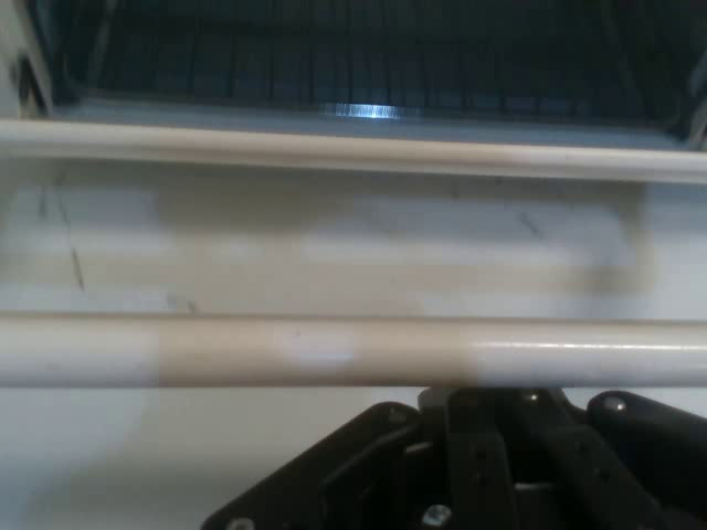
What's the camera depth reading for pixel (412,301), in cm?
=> about 35.3 centimetres
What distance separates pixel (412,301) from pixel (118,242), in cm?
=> about 15.7 centimetres
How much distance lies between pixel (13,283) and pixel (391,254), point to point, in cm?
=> about 19.1 centimetres
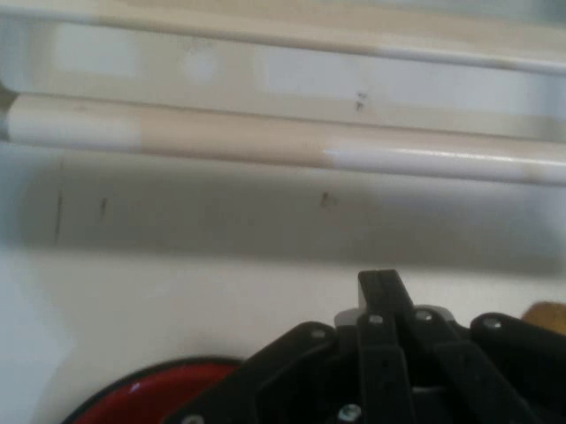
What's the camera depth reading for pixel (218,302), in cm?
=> about 30.9 centimetres
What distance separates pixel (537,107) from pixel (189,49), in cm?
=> about 23.3 centimetres
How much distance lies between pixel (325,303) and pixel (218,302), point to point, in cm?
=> about 6.3 centimetres
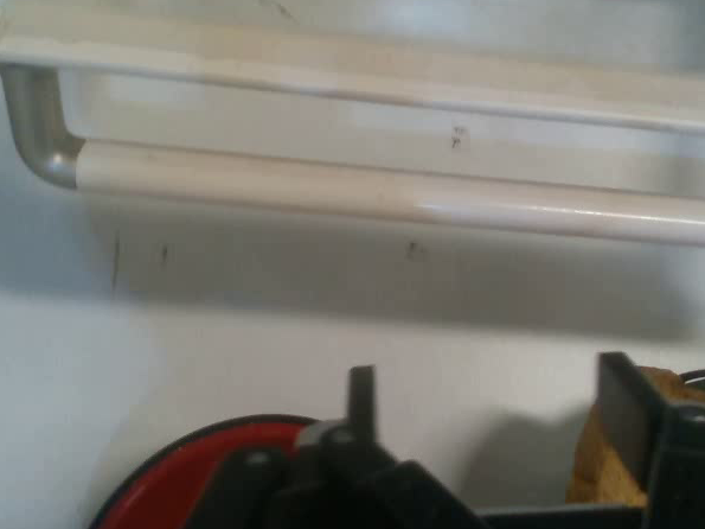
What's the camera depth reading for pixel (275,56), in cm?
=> about 23.8 centimetres
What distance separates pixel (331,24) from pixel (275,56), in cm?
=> about 17.0 centimetres
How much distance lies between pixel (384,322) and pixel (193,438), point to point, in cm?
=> about 11.4 centimetres
